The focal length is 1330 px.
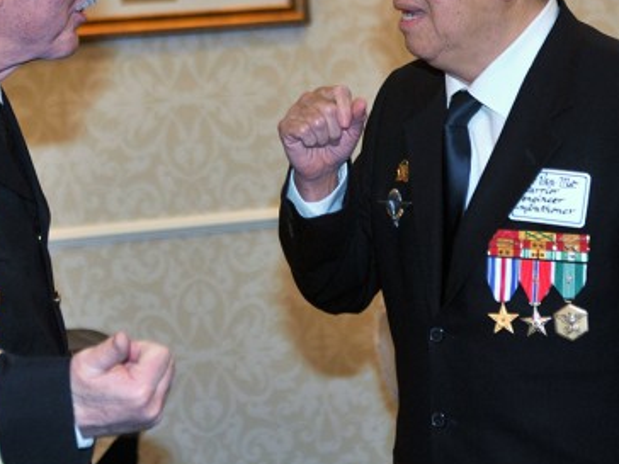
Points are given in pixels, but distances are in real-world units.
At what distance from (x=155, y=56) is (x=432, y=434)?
1.97 meters

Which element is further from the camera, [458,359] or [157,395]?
[458,359]

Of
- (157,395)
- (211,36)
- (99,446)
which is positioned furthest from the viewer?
(211,36)

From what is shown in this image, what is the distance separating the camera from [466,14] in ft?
6.81

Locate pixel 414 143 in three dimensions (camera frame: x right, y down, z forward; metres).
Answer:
(0.17, -0.14, 2.16)

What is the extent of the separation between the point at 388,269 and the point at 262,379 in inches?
72.7

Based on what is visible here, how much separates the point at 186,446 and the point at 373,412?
0.58 metres

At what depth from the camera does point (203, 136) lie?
3829 millimetres

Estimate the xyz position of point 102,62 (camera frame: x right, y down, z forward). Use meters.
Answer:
(-0.58, -0.48, 3.71)

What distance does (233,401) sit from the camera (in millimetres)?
3965

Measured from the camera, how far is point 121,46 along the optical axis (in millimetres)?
3723

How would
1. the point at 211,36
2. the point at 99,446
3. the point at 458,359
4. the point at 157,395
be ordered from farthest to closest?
the point at 211,36
the point at 99,446
the point at 458,359
the point at 157,395

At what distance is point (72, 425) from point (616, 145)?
89 centimetres

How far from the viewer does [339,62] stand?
12.8 feet

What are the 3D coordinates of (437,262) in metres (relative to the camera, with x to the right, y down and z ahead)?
(0.20, 0.05, 2.06)

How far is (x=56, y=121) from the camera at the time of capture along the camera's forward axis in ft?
12.2

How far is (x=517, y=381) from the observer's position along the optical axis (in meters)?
1.99

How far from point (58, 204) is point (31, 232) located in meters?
1.96

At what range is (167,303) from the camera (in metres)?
3.88

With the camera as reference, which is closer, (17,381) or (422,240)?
(17,381)

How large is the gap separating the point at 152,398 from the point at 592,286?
2.54 feet

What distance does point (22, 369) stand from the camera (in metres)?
1.53

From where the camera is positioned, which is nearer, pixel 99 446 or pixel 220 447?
pixel 99 446
